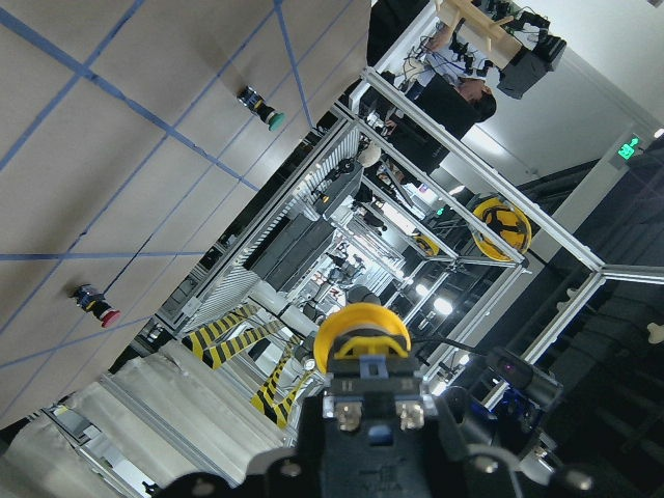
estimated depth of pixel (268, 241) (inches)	88.4
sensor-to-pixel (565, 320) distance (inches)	57.5
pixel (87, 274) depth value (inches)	32.4
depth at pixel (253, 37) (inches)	28.3
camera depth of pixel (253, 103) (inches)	32.6
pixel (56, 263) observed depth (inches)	27.7
